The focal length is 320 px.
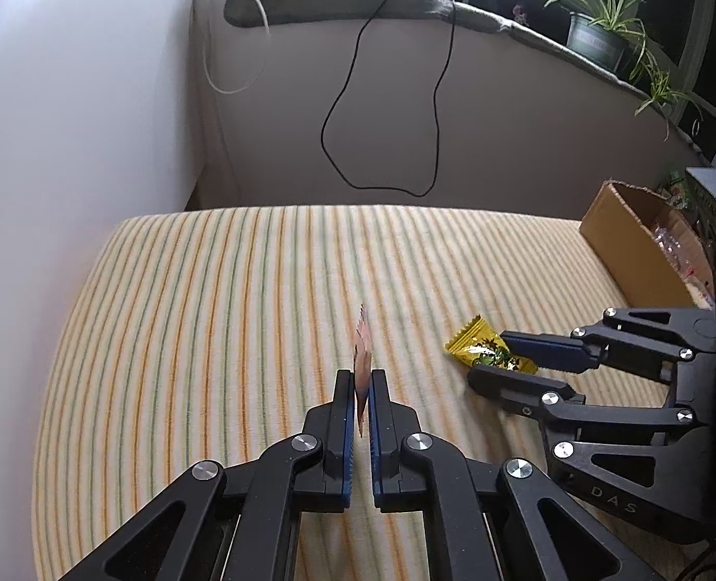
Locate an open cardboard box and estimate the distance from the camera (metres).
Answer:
(627,242), 0.204 metres

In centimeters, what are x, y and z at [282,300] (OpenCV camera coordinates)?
(-4.1, 0.6, 17.2)

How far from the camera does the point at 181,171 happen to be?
383 mm

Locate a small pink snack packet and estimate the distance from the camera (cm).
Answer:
(363,346), 12.3 cm

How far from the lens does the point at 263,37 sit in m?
0.338

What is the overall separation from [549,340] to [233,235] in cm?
19.8

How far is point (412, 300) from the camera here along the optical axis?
183mm

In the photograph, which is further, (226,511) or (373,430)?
(373,430)

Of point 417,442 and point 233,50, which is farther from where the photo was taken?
point 233,50

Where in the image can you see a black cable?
(435,107)

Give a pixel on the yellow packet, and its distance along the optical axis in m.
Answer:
(473, 344), 0.161 m

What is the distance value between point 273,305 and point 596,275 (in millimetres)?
267

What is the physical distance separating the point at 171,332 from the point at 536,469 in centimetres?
16.9

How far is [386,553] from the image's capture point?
3.82 inches

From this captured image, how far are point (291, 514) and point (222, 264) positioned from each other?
153 millimetres

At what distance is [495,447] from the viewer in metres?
0.131

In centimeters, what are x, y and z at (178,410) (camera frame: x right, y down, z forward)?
(-8.3, 5.5, 12.4)

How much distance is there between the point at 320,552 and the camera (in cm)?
9.5

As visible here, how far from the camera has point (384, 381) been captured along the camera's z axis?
112 millimetres

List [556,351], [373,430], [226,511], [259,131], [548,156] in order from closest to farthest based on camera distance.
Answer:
[226,511], [373,430], [556,351], [259,131], [548,156]

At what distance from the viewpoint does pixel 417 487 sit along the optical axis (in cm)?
6.8
